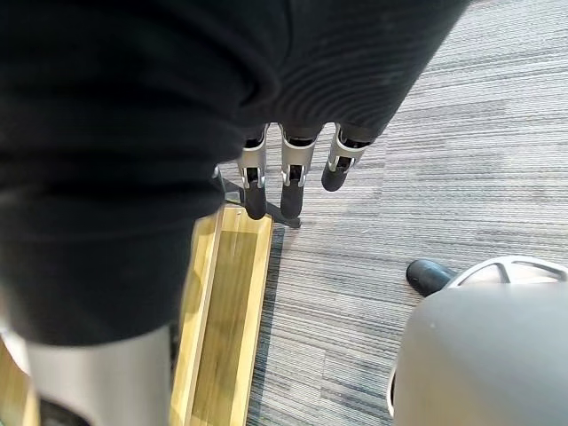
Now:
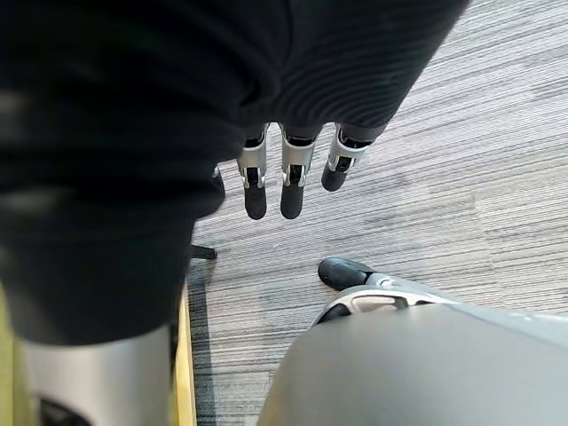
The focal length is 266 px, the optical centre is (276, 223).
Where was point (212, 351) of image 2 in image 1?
[275, 314]
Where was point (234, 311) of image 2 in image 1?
[305, 283]
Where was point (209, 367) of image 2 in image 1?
[269, 327]
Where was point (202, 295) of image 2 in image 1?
[277, 260]
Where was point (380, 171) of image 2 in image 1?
[514, 180]
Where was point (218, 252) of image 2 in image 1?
[303, 223]
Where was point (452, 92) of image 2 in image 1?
out of view
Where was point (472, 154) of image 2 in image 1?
out of view
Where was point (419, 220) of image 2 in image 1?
[548, 246]
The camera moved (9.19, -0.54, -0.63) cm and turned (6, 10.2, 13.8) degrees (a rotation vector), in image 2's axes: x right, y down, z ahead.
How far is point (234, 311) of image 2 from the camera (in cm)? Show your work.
Match in image 1: (305, 283)
Lens distortion: small
With the camera's turn undone = (305, 283) rotated by (-6, -10.2, -13.8) degrees = (275, 309)
Shift in x = 275 − 234 = 41 px
Pixels from centre = 275 − 276 = -1 px
Depth = (focal length × move right − pixels from centre × move ahead) ÷ shift = (266 × 9.19 − (-1) × (-0.63)) ÷ 41 = (2444.54 − 0.63) ÷ 41 = 2443.91 ÷ 41 = 59.6 cm
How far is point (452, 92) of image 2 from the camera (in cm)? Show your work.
Match in image 1: out of view, so can't triangulate
Estimated depth ≈ 51.0 cm
